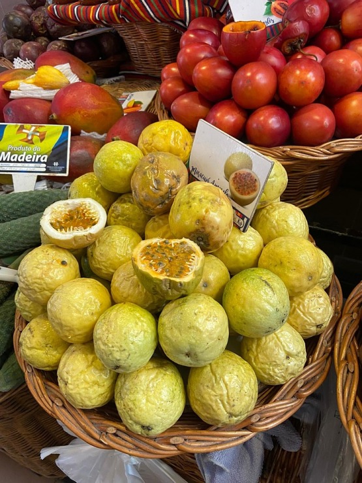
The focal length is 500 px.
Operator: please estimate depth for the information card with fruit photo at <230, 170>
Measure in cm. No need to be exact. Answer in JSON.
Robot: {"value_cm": 53}
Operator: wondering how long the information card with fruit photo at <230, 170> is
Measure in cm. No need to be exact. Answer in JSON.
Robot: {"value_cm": 11}
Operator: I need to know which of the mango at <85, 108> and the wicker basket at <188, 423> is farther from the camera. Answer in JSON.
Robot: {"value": "mango"}
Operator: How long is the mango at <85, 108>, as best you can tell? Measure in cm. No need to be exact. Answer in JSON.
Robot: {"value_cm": 12}
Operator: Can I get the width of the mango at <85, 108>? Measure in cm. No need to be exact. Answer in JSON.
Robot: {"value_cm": 9}
